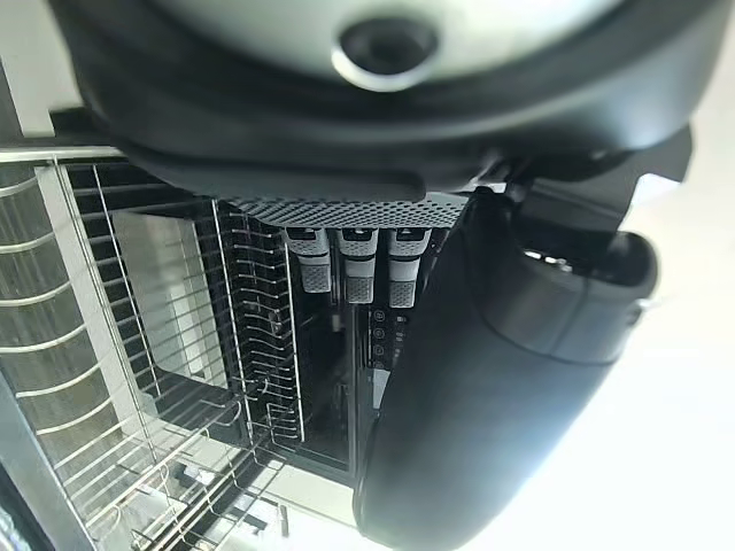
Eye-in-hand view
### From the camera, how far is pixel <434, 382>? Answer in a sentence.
I'd say 6 cm.

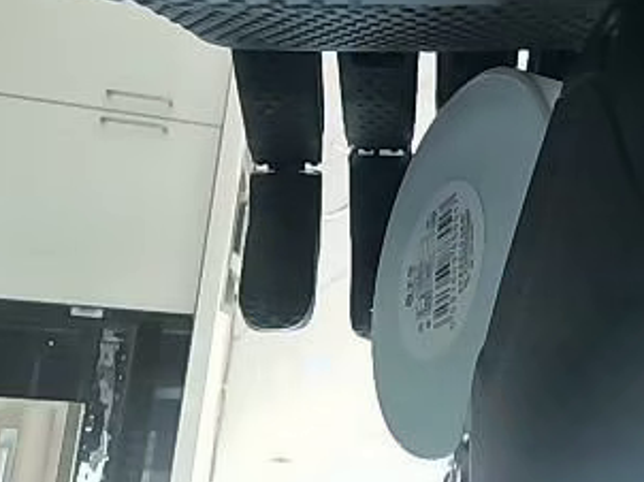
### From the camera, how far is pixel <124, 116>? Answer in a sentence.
I'd say 135 cm.

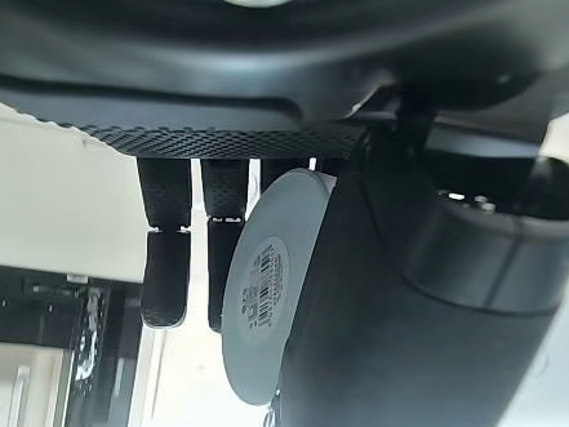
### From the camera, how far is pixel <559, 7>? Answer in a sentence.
I'd say 5 cm.

